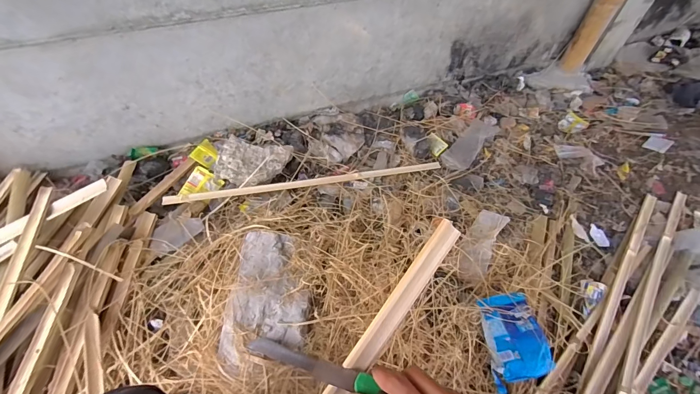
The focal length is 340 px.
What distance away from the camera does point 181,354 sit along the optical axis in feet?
2.56

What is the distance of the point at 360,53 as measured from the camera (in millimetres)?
1159

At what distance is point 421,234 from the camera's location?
957mm

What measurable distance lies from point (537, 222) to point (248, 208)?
901mm

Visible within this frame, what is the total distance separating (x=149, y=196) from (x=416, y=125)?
940 mm

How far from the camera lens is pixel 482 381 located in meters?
0.80

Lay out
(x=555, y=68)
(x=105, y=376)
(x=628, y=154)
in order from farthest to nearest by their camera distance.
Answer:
(x=555, y=68) > (x=628, y=154) > (x=105, y=376)

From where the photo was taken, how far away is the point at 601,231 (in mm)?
1056

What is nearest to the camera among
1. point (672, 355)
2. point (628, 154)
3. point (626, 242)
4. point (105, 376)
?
point (105, 376)

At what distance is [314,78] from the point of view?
1177 millimetres

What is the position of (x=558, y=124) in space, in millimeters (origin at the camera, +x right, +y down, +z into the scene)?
(843, -293, 1373)

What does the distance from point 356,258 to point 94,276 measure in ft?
2.10

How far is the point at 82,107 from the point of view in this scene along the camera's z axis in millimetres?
960

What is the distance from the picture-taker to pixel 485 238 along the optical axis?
3.289 feet

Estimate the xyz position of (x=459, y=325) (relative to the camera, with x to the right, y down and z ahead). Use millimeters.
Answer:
(260, 306, 808)

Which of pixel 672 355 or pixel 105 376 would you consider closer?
pixel 105 376

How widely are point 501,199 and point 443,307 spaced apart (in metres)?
0.49

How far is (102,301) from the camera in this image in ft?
2.68

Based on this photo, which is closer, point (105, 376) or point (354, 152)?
point (105, 376)

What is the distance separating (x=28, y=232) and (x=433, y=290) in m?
0.99

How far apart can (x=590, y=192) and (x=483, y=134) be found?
1.317ft

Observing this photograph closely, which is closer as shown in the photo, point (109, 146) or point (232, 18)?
point (232, 18)

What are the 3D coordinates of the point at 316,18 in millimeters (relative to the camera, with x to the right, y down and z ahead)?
(-100, -539, 1024)
